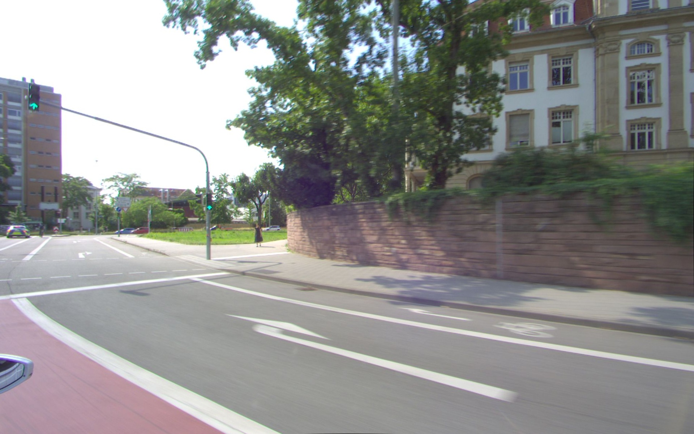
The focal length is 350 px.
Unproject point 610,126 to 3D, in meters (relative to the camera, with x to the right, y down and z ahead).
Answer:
(7.63, -2.70, 10.30)

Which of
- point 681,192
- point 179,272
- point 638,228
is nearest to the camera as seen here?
point 681,192

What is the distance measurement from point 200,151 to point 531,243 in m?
14.8

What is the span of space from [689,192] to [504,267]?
409cm

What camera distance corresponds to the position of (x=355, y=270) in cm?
1191

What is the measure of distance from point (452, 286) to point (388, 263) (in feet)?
13.1

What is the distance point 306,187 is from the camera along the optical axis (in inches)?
664

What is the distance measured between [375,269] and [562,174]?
6.15 metres

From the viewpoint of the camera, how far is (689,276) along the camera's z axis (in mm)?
7514

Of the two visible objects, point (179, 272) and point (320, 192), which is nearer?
point (179, 272)

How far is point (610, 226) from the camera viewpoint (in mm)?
8223

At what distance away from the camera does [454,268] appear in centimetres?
1078

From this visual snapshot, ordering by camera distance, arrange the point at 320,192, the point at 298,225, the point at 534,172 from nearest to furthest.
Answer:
the point at 534,172 → the point at 320,192 → the point at 298,225

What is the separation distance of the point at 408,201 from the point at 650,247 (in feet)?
20.7

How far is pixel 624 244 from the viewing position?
26.7 feet

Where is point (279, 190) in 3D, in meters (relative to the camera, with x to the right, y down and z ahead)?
(-3.41, -1.61, 17.93)

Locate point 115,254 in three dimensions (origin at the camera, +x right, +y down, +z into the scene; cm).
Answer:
(-1289, 162, 1975)

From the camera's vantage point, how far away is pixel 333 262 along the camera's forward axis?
14297 millimetres

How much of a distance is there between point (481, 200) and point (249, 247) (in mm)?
16886

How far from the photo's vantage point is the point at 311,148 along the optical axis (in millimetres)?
18401

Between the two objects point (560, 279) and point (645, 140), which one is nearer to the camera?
point (560, 279)

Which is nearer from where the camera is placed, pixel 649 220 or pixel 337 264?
pixel 649 220

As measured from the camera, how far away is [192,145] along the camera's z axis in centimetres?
1671
